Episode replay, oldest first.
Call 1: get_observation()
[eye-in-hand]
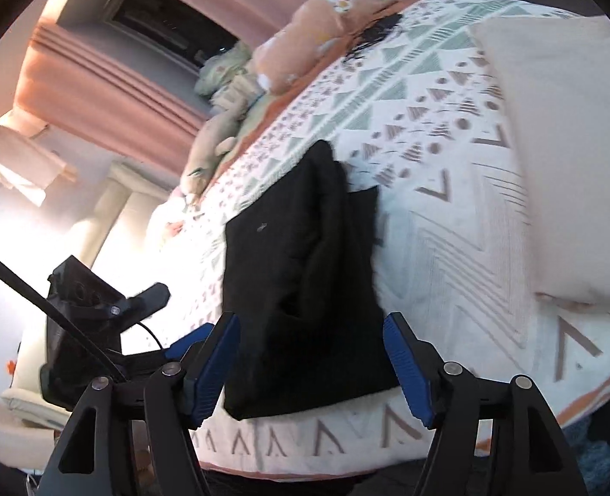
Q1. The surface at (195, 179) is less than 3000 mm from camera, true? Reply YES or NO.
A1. YES

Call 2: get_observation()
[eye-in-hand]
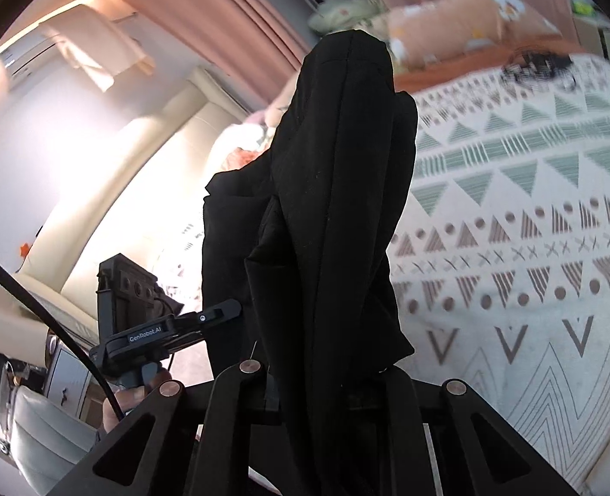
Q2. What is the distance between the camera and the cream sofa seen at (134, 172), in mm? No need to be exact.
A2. 1115

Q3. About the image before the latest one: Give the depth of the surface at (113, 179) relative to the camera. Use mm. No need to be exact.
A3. 1570

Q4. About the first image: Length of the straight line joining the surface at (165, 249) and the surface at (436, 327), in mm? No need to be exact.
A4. 1176

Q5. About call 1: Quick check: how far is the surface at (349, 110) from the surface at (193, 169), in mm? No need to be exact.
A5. 998

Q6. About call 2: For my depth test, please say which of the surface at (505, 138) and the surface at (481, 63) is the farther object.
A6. surface at (481, 63)

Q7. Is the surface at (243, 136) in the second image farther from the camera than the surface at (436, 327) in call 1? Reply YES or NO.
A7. YES

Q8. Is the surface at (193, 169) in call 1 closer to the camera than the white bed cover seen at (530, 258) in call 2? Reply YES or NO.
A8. NO

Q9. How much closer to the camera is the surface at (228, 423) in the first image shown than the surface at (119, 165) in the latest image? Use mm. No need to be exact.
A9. 747

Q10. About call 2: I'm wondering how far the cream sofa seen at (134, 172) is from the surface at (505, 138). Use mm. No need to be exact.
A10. 1421

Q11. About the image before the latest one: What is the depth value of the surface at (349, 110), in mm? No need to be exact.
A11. 463

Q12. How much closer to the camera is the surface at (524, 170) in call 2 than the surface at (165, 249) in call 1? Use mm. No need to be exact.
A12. 830

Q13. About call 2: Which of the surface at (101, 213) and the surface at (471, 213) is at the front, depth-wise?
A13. surface at (471, 213)

